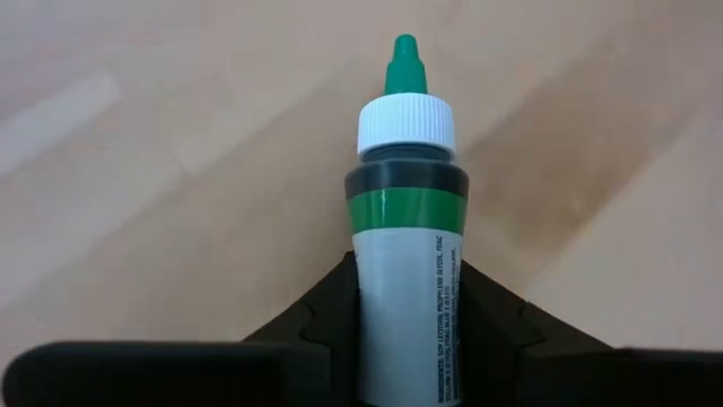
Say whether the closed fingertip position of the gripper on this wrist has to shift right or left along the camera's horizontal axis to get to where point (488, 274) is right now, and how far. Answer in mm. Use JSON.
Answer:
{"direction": "right", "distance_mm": 25}

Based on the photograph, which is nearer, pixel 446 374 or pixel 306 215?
pixel 446 374

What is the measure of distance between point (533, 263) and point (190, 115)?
106 millimetres

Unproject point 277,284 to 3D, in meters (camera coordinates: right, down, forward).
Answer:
(-0.023, 0.021, 0.098)

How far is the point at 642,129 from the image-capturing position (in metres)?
0.117

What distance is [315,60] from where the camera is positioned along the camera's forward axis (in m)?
0.107

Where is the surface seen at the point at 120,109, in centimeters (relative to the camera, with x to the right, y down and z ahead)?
(-6.6, -2.7, 9.8)

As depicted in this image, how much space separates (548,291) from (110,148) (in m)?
0.128

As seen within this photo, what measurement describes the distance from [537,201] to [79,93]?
133 millimetres

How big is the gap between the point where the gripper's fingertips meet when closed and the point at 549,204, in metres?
0.050

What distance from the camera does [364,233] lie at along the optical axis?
0.273 ft

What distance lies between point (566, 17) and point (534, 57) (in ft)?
0.063

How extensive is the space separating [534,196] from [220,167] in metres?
0.091

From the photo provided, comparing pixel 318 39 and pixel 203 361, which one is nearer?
pixel 203 361

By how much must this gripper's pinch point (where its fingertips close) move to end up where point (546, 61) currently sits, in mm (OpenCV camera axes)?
(48, -65, 6)

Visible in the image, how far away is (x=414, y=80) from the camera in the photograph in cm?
8.8

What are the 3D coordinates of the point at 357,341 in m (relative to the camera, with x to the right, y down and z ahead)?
(-0.002, 0.031, 0.085)

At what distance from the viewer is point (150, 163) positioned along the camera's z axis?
0.098m

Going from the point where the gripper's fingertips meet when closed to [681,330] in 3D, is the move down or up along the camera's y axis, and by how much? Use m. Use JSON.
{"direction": "down", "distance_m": 0.018}

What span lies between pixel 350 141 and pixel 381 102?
0.021 meters

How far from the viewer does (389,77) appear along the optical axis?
0.298 feet

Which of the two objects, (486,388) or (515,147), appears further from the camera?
(515,147)

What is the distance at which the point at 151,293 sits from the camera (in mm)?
94

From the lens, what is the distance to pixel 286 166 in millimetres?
102

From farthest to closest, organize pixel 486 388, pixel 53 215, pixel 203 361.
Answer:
pixel 53 215
pixel 486 388
pixel 203 361

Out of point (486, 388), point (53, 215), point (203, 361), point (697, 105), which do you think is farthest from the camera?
point (697, 105)

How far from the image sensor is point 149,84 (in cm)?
10.0
